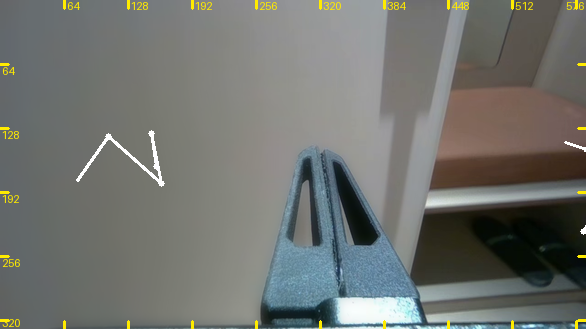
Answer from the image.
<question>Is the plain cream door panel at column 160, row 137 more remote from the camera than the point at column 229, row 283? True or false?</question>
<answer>false</answer>
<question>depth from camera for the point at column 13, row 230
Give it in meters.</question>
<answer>Roughly 0.463 metres.</answer>
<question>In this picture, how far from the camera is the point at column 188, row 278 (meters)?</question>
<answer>Maybe 0.546 metres.</answer>
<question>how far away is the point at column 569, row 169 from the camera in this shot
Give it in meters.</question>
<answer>The depth is 0.672 metres.</answer>
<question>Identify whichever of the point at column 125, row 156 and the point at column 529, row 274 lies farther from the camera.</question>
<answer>the point at column 529, row 274</answer>
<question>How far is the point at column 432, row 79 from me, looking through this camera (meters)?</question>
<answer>Around 0.407 metres.</answer>
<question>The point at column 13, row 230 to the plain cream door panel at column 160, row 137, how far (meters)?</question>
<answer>roughly 0.298 metres</answer>
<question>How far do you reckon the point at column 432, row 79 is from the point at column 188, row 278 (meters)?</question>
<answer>About 0.524 metres apart.</answer>
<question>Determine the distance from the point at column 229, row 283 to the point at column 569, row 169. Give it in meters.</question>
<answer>The distance is about 0.787 metres.</answer>
